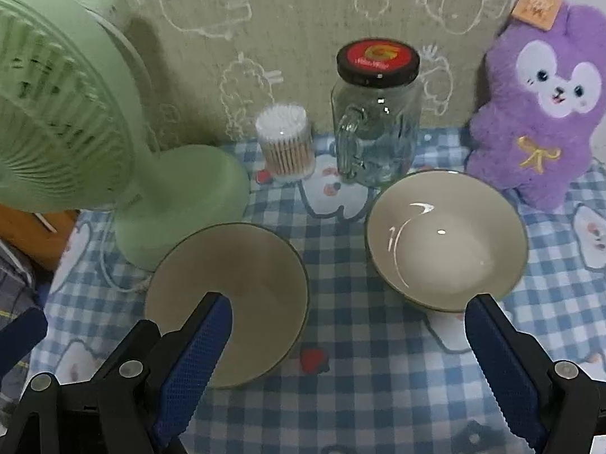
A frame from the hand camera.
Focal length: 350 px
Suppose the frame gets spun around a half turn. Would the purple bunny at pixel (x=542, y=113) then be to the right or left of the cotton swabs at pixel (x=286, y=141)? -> left
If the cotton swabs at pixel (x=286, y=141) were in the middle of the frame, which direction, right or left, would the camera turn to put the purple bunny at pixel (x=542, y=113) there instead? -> right
